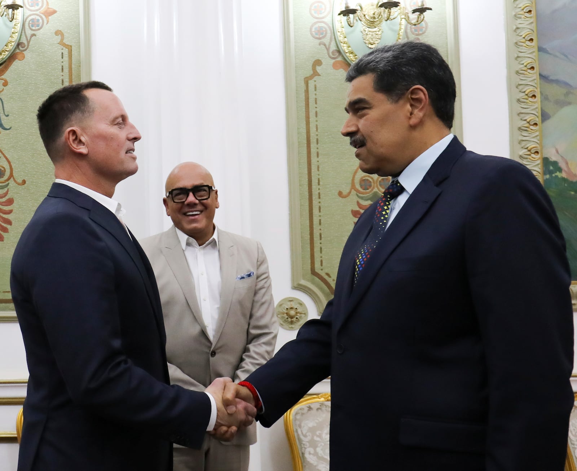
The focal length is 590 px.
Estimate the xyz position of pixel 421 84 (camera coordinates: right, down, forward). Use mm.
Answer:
(392, -443, 1744)

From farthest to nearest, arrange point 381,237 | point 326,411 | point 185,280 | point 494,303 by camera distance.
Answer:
point 326,411, point 185,280, point 381,237, point 494,303

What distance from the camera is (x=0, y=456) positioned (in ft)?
12.2

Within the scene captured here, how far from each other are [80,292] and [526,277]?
1.10m

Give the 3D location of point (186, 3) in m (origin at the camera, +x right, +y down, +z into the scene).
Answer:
(-0.67, -1.51, 3.86)

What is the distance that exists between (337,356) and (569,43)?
3461 mm

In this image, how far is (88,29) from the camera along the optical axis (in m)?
3.97

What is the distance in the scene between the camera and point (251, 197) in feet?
13.1

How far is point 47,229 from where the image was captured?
1.59 m

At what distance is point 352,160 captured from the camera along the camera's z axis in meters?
4.03

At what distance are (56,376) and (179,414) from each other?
0.36m

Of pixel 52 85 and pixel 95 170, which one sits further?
pixel 52 85

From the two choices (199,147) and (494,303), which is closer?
(494,303)

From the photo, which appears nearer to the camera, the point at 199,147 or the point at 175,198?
the point at 175,198

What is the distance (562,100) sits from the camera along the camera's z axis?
13.4ft

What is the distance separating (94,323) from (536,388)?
1.09 m

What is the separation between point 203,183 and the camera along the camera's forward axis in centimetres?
308

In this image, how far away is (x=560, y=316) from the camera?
137 cm

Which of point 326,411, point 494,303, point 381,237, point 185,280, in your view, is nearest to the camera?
point 494,303

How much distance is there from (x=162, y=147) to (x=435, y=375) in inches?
107

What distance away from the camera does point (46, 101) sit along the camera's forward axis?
1.92 m

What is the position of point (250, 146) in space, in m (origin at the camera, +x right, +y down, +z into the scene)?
(-0.25, -0.60, 4.00)

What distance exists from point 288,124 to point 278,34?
64cm
